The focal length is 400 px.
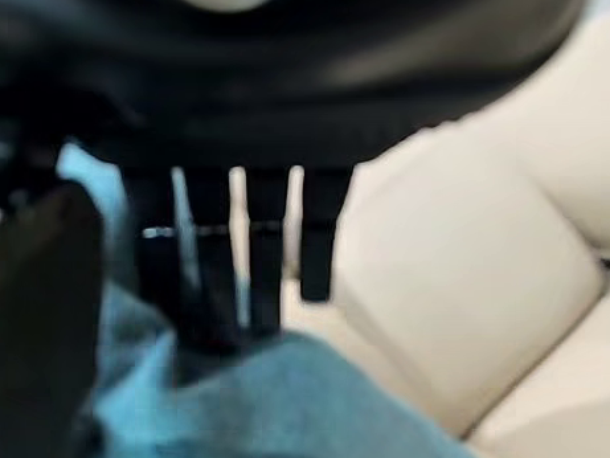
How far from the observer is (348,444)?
0.317ft

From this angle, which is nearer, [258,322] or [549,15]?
[549,15]

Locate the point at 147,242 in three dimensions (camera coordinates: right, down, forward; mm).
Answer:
(-40, 4, 98)

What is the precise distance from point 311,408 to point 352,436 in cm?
1.2

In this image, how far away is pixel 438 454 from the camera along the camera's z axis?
0.343 feet

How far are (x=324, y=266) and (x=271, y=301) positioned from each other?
0.060 ft

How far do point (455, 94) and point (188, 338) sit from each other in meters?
0.09

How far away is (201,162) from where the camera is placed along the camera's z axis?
80 mm

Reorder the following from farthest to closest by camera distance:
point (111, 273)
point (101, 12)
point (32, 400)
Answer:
point (111, 273), point (32, 400), point (101, 12)

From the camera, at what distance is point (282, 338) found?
109 mm

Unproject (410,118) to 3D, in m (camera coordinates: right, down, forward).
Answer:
(0.017, -0.018, 0.071)

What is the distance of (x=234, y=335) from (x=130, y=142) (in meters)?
0.06

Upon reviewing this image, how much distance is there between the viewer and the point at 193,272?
10.7cm

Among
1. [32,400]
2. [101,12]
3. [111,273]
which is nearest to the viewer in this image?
[101,12]

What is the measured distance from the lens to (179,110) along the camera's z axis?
0.06 m

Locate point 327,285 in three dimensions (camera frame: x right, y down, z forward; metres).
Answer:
(0.007, 0.017, 0.120)

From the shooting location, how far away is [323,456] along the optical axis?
0.09 meters

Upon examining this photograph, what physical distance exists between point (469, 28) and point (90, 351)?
87 millimetres

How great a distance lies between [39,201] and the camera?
0.205 ft

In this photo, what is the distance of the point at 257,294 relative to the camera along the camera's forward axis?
11.2 centimetres

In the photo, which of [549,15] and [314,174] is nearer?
[549,15]

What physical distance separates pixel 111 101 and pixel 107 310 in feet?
0.18
